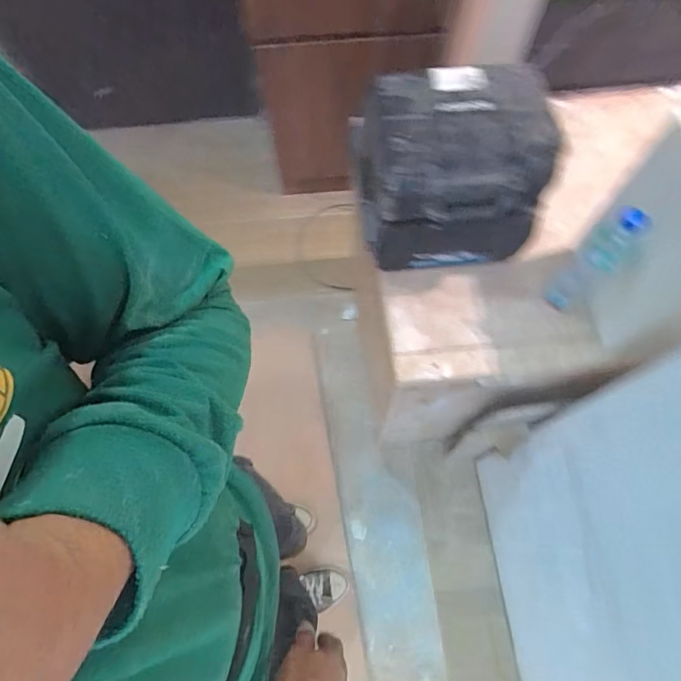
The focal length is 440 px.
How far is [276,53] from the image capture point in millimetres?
1551

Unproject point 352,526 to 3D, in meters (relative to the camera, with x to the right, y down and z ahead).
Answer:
(0.038, 0.589, 1.383)

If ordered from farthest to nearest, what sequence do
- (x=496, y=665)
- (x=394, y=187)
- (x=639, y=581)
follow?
(x=496, y=665)
(x=639, y=581)
(x=394, y=187)

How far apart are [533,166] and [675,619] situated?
32.15 inches

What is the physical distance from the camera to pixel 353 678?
1200mm

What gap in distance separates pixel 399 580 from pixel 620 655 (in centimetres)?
63.5

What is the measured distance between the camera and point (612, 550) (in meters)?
0.859

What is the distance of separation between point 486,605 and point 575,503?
552 mm

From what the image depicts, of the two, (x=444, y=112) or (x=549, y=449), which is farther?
(x=549, y=449)

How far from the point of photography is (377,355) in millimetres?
1561

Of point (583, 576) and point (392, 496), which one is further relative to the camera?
point (392, 496)

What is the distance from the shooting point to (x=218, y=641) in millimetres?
306

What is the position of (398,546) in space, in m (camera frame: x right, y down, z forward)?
(0.179, 0.635, 1.346)

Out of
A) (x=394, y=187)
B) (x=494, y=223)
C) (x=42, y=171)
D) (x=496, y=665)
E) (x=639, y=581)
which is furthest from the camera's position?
(x=496, y=665)

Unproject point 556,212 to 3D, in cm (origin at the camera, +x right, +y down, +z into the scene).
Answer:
(42.8, -25.4, 86.6)

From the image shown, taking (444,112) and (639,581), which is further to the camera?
(639,581)

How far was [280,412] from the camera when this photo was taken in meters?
1.488

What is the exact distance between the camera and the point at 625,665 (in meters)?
0.792

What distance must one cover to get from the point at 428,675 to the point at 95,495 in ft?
4.689

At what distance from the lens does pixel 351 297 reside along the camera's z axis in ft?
5.532

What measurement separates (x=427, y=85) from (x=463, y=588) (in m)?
1.337

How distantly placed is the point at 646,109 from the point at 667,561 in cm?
99.5

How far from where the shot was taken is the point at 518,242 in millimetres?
805
